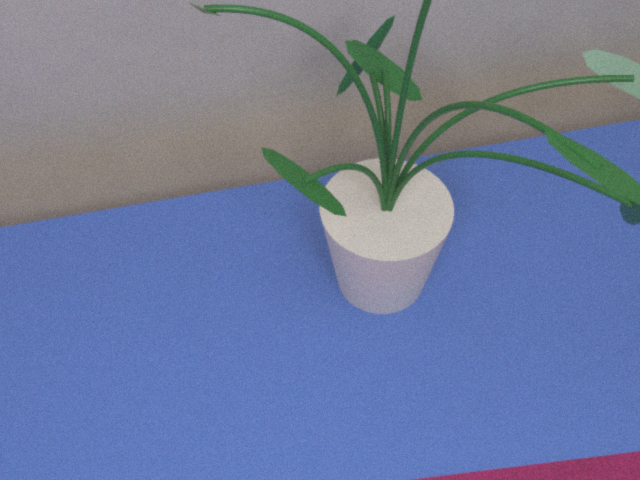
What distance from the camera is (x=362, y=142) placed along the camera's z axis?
0.800m

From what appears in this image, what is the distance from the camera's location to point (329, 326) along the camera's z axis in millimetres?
635

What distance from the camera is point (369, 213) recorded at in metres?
0.596

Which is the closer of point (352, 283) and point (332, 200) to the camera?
point (332, 200)

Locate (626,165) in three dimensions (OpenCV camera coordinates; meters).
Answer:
(0.236, -0.057, 0.726)

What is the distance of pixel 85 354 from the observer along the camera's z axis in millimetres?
622

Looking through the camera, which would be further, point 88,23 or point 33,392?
point 88,23

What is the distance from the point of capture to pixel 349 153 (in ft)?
2.648

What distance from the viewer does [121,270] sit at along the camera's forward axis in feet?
2.179

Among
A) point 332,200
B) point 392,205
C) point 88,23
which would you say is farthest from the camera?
point 88,23

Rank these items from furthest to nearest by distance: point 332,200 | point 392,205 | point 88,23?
point 88,23, point 392,205, point 332,200

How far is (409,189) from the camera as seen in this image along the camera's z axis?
1.998 feet

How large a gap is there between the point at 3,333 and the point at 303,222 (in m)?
0.221

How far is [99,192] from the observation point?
2.545 feet

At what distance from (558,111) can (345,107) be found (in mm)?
198

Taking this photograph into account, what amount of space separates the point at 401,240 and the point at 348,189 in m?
0.053

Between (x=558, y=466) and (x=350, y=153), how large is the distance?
1.107 ft

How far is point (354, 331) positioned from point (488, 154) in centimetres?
18.0

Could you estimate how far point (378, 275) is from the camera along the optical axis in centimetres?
59.1

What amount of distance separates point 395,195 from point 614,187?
19.9 cm

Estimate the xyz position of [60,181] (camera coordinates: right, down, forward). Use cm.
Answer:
(-20.8, -4.7, 75.6)

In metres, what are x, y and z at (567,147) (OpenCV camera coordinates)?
(0.109, -0.041, 0.416)

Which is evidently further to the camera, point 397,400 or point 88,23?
point 88,23
